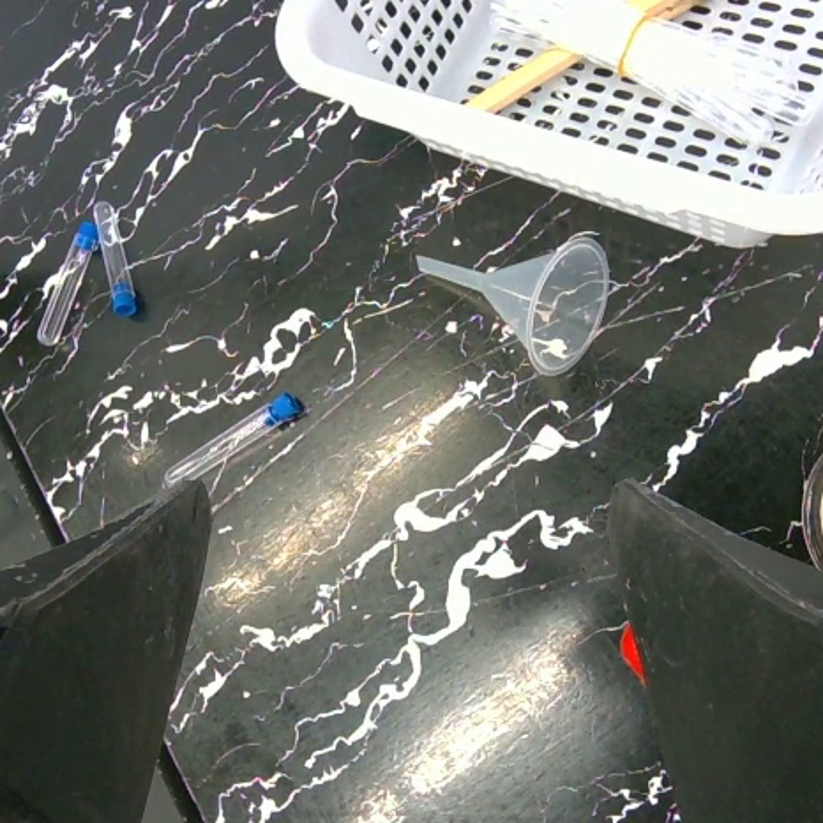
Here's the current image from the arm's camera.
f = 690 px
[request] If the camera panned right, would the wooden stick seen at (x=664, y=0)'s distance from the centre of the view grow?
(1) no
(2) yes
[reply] 1
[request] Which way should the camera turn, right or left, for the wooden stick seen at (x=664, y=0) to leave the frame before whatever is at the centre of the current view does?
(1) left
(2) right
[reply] 1
